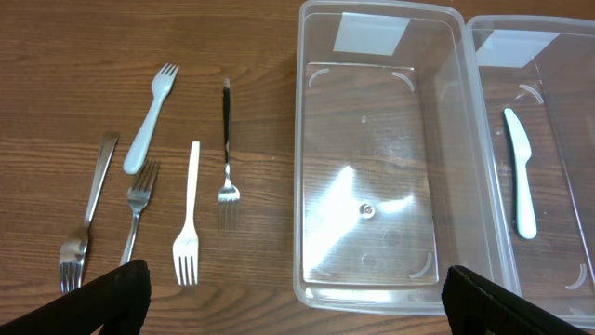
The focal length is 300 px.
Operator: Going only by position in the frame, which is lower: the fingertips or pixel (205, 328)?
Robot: pixel (205, 328)
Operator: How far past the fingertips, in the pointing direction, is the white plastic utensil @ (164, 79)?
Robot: about 33.5cm
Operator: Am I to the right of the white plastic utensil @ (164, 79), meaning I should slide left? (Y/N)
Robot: Y
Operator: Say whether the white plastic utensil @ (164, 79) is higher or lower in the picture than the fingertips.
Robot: higher
